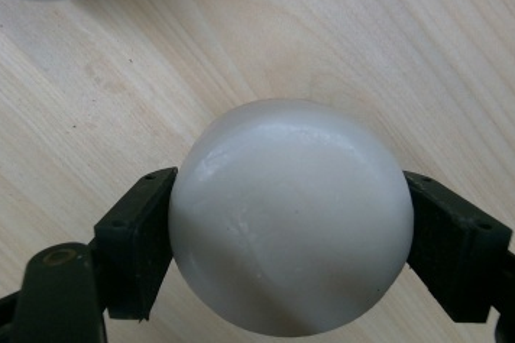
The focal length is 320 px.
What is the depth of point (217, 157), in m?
0.074
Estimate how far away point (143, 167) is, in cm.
15.8
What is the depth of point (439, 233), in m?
0.075
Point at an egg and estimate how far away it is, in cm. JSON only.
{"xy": [291, 210], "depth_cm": 7.4}
